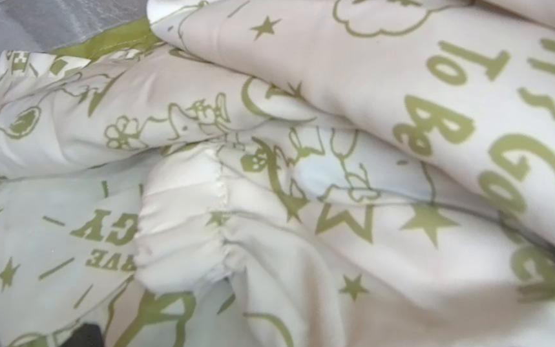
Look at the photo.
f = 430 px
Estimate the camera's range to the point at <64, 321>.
roughly 14.0 cm

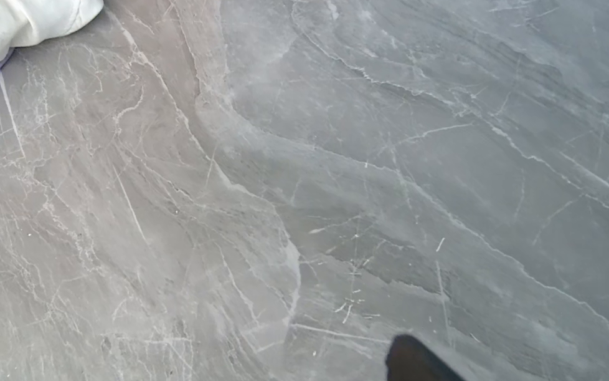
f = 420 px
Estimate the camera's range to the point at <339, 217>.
roughly 34.2 cm

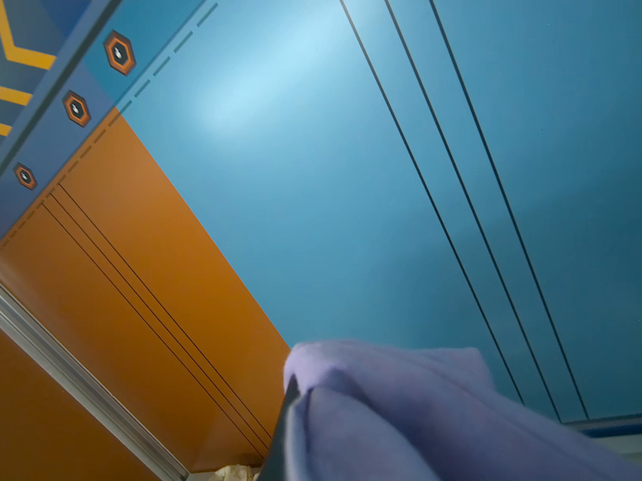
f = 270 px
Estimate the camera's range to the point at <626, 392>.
roughly 40.6 cm

